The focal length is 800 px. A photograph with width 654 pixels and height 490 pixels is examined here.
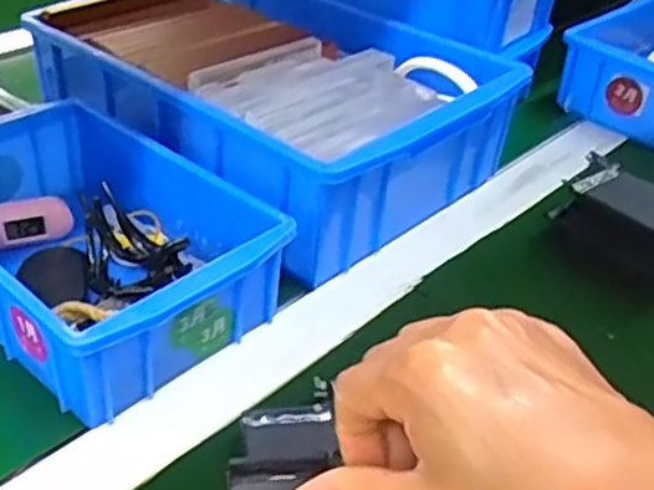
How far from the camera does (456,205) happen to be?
53.3cm

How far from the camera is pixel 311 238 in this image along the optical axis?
1.428 ft

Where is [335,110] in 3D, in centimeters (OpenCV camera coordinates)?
(0.4, -7.8, 46.4)

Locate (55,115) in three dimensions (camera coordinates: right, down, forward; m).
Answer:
(-0.165, -0.079, 0.478)

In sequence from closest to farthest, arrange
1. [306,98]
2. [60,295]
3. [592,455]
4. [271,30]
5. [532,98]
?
1. [592,455]
2. [60,295]
3. [306,98]
4. [271,30]
5. [532,98]

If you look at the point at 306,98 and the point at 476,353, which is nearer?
the point at 476,353

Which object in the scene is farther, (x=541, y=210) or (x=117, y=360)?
(x=541, y=210)

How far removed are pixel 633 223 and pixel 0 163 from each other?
1.197 ft

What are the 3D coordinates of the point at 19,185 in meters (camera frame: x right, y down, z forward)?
(-0.187, -0.036, 0.478)

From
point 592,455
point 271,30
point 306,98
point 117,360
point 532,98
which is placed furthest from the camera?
point 532,98

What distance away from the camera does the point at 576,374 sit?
9.96 inches

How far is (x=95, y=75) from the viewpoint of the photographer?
50.3 cm

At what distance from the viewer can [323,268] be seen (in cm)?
44.6

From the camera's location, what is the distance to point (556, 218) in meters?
0.498

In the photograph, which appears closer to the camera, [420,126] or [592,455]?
[592,455]

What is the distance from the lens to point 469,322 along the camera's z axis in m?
0.255

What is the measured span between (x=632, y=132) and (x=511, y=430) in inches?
18.46

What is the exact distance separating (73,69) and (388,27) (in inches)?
8.48

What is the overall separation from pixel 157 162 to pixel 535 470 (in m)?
0.288

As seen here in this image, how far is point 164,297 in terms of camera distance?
340 millimetres

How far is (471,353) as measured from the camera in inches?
9.68

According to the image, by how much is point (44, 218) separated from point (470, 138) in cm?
26.3

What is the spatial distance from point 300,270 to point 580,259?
0.554ft
